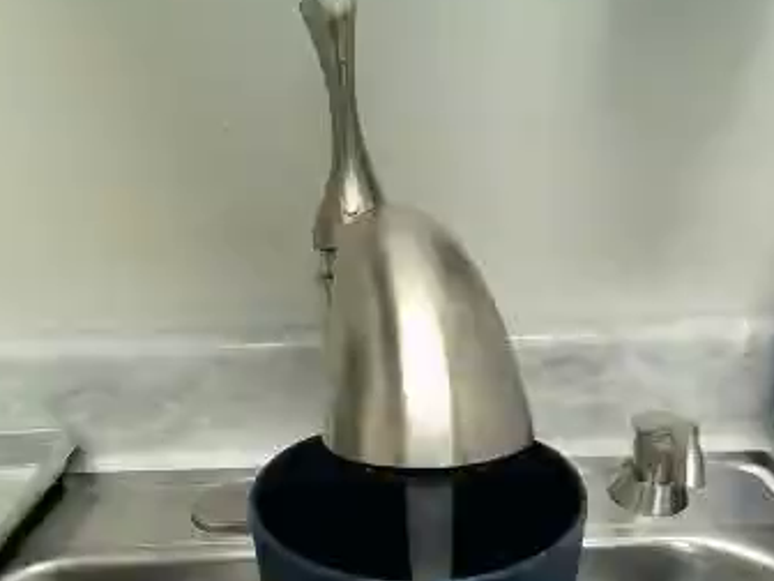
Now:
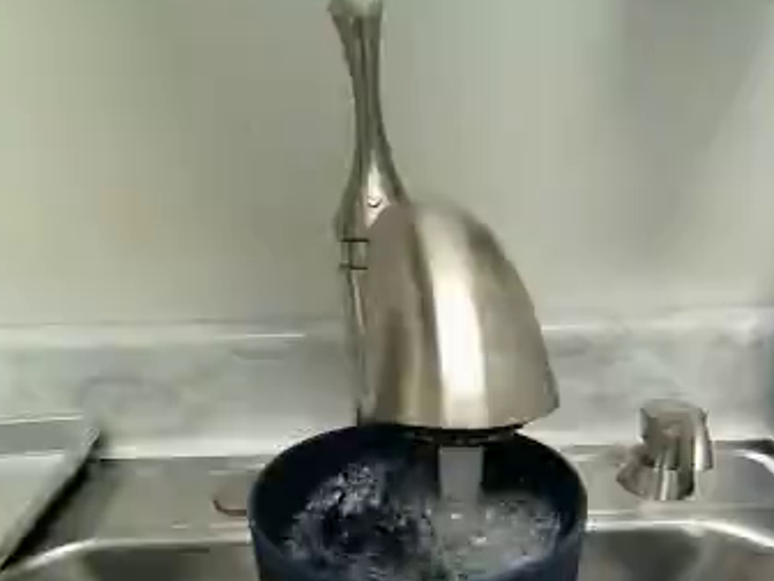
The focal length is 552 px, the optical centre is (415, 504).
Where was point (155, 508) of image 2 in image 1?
[132, 524]
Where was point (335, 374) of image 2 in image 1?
[319, 384]
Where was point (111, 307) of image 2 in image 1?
[88, 316]
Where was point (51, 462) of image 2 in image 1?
[26, 476]
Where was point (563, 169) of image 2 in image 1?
[551, 175]
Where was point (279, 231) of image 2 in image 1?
[260, 238]
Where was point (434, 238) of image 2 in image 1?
[400, 258]
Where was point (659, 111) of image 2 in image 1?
[650, 115]
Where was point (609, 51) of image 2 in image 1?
[597, 54]
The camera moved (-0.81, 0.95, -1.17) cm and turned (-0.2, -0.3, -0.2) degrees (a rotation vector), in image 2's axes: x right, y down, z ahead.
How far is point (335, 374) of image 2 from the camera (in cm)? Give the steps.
Same point in image 1: (319, 384)
Lens distortion: small
Without the rotation = (319, 384) rotated by (0.2, 0.3, 0.2) degrees = (322, 382)
Shift in x = 322 - 335 = -13 px
Pixels from centre = 322 - 415 = -93 px
Depth = (focal length * move right - pixels from centre * move ahead) / shift = (552 * (-0.81) - (-93) * (-1.17)) / (-13) = (-447.12 - 108.81) / (-13) = -555.93 / (-13) = 42.8 cm
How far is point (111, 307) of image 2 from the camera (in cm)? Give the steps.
Same point in image 1: (88, 316)
Lens distortion: small
Without the rotation = (88, 316) rotated by (0.2, 0.3, 0.2) degrees = (92, 313)
Shift in x = 92 - 111 = -19 px
Pixels from centre = 92 - 415 = -323 px
Depth = (focal length * move right - pixels from centre * move ahead) / shift = (552 * (-0.81) - (-323) * (-1.17)) / (-19) = (-447.12 - 377.91) / (-19) = -825.03 / (-19) = 43.4 cm
